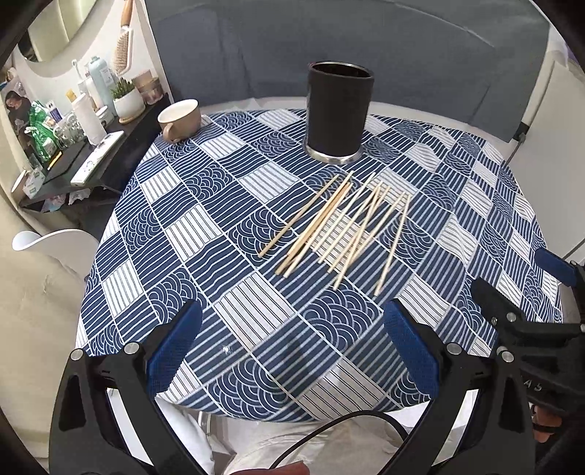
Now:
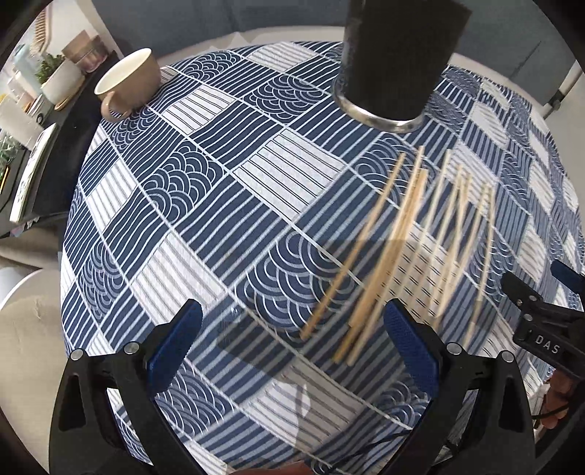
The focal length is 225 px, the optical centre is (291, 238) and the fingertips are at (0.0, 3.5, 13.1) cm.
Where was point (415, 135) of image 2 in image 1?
[350, 165]
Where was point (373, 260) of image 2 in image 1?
[306, 224]
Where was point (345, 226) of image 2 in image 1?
[292, 206]
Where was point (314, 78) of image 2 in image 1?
[294, 134]
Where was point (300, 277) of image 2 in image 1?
[264, 229]
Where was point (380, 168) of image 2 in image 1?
[320, 182]
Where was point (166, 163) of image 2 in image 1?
[200, 172]
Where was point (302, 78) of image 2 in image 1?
[287, 133]
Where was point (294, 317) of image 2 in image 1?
[257, 247]
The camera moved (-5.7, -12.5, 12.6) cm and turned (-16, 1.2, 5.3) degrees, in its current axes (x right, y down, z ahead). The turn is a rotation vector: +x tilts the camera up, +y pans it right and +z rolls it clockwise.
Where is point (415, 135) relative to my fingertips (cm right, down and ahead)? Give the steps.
Match in image 1: (350, 165)
Lens distortion: too large to triangulate
Depth by eye ~ 20.3 cm
Right of the camera ~ 13.8 cm
Down from the camera ~ -11.4 cm
From the fingertips = (right, down, depth) - fingertips = (13.8, -11.4, 20.3) - (0.0, 3.5, 13.1) = (13.8, -14.9, 7.2) cm
Between the fingers? no
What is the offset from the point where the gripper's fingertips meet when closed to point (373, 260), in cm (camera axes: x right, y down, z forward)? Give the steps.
Match in image 1: (306, 224)
Lens distortion: small
Corrected for the turn = (306, 224) rotated by (16, -1.2, -5.3) degrees = (298, 157)
Parallax in y = 157 - 260 = -103 px
Pixels from centre = 157 - 238 = -81 px
Depth = (focal length * move down - pixels from centre * move ahead) / parallax = (225 * (-12.5) - (-81) * 12.6) / (-103) = (-2812.5 - (-1020.6)) / (-103) = -1791.9 / (-103) = 17.4 cm
Right of the camera ~ 6.7 cm
Down from the camera ~ 1.8 cm
From the fingertips = (right, down, depth) - fingertips = (6.7, 1.8, 17.4) - (0.0, 3.5, 13.1) = (6.7, -1.7, 4.3) cm
Between the fingers? no
